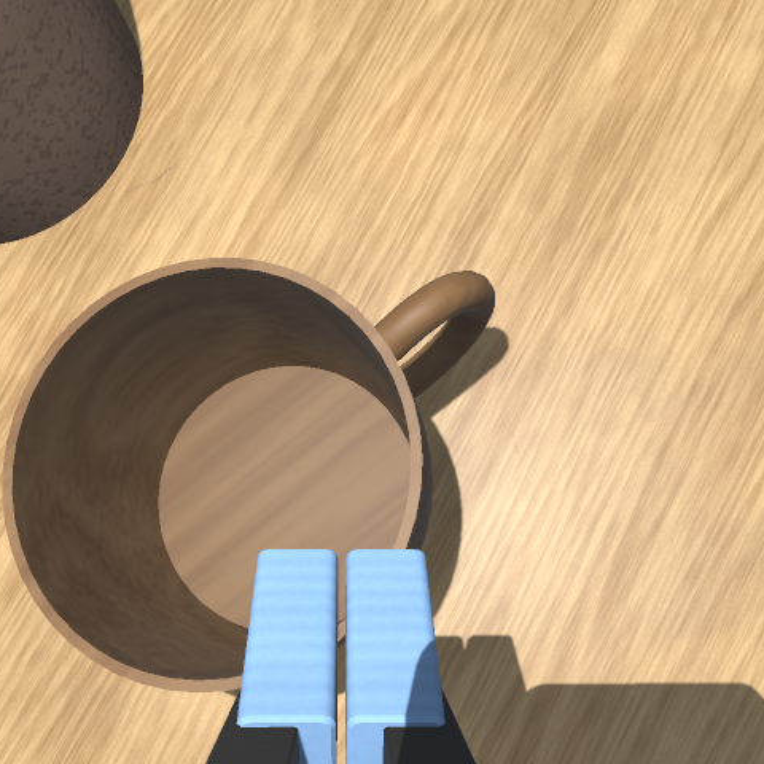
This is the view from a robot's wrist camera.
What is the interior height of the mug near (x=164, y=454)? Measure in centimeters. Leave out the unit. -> 8
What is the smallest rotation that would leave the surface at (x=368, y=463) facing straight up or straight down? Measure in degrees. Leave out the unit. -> 0
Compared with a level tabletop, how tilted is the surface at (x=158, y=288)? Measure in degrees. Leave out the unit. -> 89
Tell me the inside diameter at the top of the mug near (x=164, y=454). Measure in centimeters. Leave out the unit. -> 9
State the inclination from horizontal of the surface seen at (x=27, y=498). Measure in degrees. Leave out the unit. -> 90
